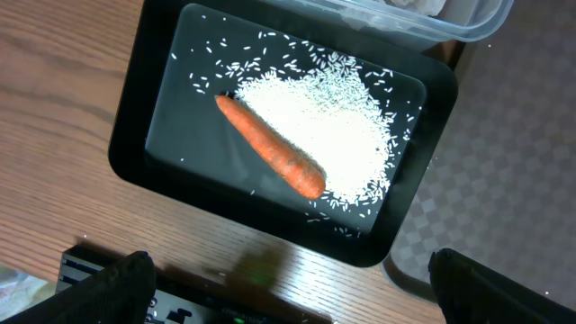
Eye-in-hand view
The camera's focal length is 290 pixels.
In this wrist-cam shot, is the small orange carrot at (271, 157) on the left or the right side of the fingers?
Left

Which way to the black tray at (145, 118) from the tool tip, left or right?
Left

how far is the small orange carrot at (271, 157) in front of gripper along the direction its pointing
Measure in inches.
6.9 inches

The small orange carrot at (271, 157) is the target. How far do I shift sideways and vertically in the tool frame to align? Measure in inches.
0.7 inches left / 1.7 inches down

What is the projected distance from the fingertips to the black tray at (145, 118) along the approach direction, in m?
0.209 meters

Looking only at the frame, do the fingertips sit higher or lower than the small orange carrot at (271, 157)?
Lower

